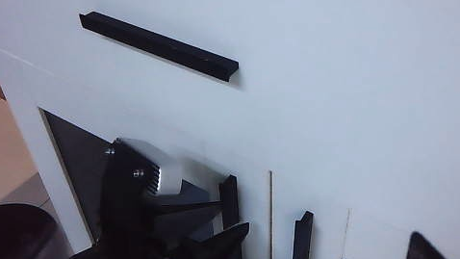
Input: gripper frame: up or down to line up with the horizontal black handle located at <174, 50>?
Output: Down.
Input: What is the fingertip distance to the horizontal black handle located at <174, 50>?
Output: 244 millimeters.
